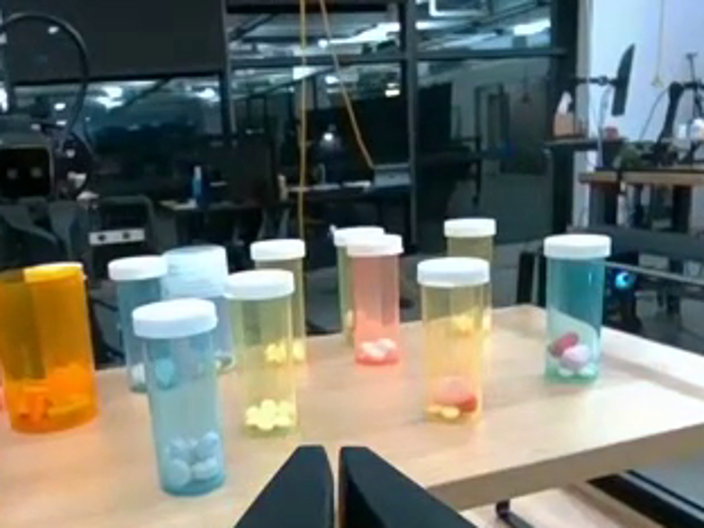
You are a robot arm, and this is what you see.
Suppose the lens faces north horizontally: is the blue bottle at (174, 323) more to the west or east of the image centre?
West
Between saying the blue bottle at (174, 323) is on the photo's right and saying it is on the photo's left, which is accurate, the second or the first?
The second
